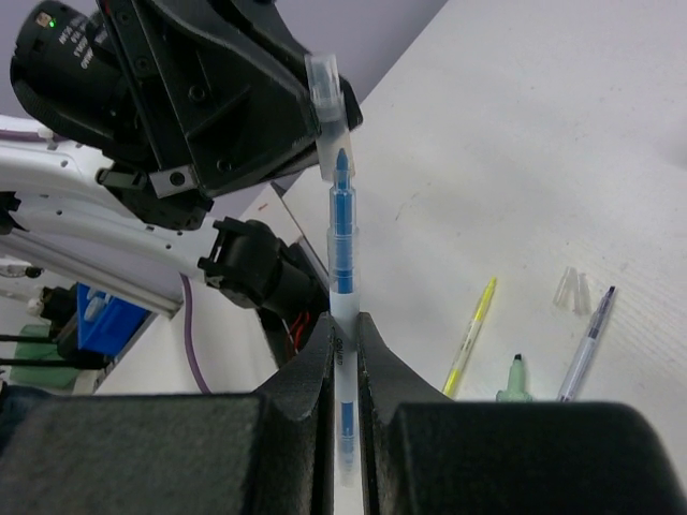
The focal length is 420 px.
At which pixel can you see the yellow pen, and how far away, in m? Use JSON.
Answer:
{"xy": [470, 335], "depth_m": 0.378}

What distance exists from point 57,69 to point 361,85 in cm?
57.6

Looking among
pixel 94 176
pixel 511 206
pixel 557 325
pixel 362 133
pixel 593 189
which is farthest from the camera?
pixel 362 133

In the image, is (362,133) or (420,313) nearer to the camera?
(420,313)

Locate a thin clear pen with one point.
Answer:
[588,341]

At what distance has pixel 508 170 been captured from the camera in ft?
1.441

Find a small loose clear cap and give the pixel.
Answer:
(569, 288)

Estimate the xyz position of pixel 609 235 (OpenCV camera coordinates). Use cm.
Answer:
(21.0, -2.3, 34.2)

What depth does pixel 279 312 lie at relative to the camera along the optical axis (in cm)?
52.7

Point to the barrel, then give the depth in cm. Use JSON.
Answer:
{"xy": [341, 247], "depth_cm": 12.3}

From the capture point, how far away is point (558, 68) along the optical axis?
0.454 metres

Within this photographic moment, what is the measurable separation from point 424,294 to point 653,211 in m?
0.209

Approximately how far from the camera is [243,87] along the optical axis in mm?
140

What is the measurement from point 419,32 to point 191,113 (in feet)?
2.179

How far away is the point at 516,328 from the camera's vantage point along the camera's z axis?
1.174 feet

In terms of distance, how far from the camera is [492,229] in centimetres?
42.0

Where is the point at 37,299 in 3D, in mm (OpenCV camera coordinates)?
(-973, 111, 1289)

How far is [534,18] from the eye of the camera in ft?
1.691

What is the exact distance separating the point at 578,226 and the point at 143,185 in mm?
346

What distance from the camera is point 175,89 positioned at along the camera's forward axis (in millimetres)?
163
